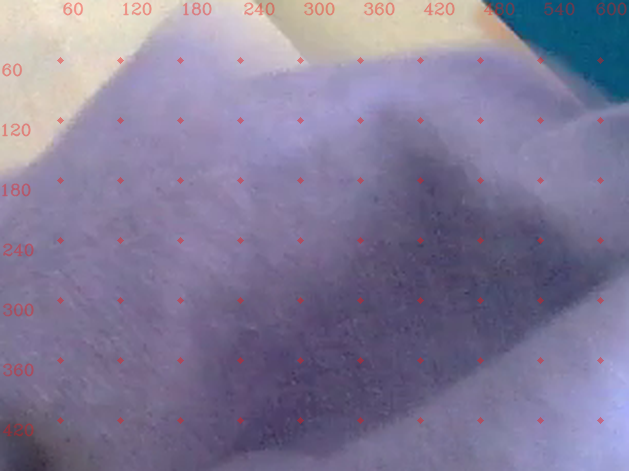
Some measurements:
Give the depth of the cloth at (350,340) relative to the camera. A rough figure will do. 0.07 m
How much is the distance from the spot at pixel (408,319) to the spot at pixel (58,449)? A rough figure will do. 0.03 m
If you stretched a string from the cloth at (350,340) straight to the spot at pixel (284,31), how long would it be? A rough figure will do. 0.75 m
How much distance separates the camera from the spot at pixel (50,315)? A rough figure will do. 0.07 m
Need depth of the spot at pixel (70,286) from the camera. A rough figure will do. 0.07 m
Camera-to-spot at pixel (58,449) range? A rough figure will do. 0.07 m
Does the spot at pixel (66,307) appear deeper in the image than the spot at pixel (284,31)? no
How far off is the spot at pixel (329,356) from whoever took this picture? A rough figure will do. 0.07 m
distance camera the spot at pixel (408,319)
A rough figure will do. 0.07 m
